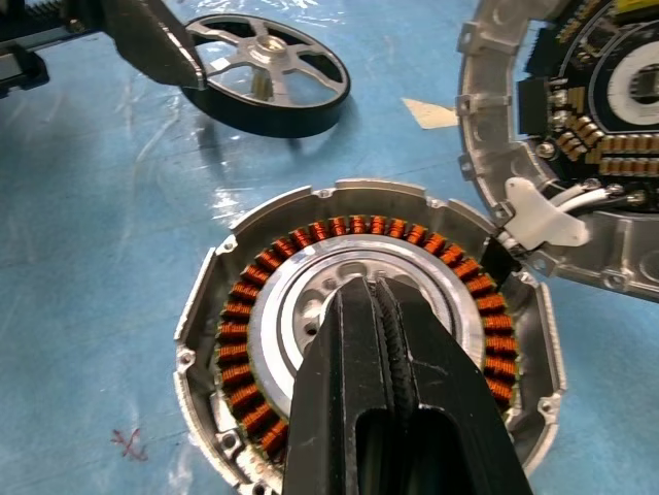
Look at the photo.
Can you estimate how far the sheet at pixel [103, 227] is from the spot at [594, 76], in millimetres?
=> 185 millimetres
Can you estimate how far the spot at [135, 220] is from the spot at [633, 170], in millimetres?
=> 179 millimetres
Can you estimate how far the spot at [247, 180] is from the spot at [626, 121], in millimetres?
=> 148 millimetres
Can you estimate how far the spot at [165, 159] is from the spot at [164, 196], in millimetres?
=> 27 millimetres
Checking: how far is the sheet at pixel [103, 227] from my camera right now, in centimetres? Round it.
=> 18 centimetres
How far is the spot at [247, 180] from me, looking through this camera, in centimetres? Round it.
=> 19 centimetres
